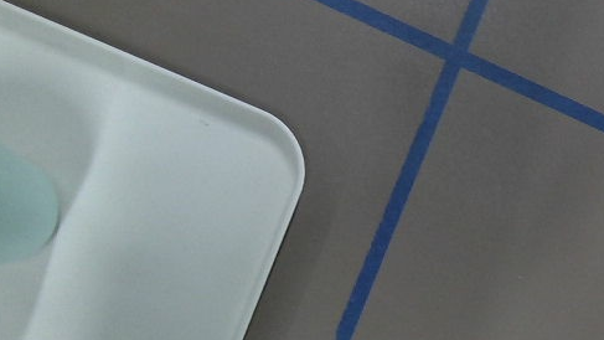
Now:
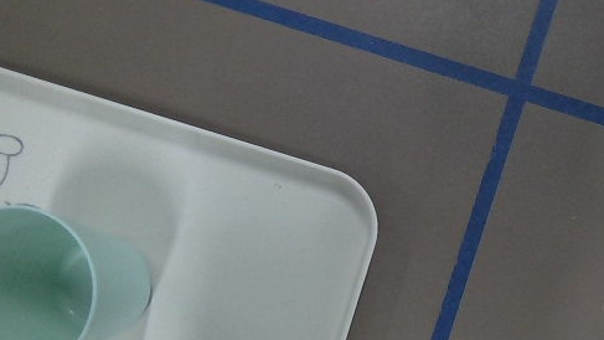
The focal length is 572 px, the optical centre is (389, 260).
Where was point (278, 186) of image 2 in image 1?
[205, 125]
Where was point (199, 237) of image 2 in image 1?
[115, 170]
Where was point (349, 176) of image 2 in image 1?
[279, 120]
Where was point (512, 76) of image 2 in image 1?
[451, 41]
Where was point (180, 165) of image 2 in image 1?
[101, 92]
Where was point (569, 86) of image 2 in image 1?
[505, 57]
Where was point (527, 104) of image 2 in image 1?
[463, 71]
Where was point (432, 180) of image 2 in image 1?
[363, 135]
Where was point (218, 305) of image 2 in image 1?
[131, 243]
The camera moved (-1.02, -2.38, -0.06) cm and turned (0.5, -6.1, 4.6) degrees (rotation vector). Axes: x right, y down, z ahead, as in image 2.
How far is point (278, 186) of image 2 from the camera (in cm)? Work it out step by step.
Match in image 1: (205, 125)
Lens distortion: small
With the camera's turn undone = (205, 125) rotated by (-0.5, 6.1, -4.6) degrees = (261, 146)
Shift in y = 146 - 186 = -40 px
Pixels from centre = 146 - 260 = -114 px
Depth = (focal length * move down - pixels from centre * move ahead) / shift = (572 * (-2.38) - (-114) * (-0.06)) / (-40) = (-1361.36 - 6.84) / (-40) = -1368.2 / (-40) = 34.2 cm
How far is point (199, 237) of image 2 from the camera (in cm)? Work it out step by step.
Match in image 1: (115, 170)
Lens distortion: small
With the camera's turn undone = (115, 170) rotated by (-0.5, 6.1, -4.6) degrees = (181, 198)
Shift in y = 198 - 237 = -39 px
Pixels from centre = 198 - 260 = -62 px
Depth = (focal length * move down - pixels from centre * move ahead) / shift = (572 * (-2.38) - (-62) * (-0.06)) / (-39) = (-1361.36 - 3.72) / (-39) = -1365.08 / (-39) = 35.0 cm
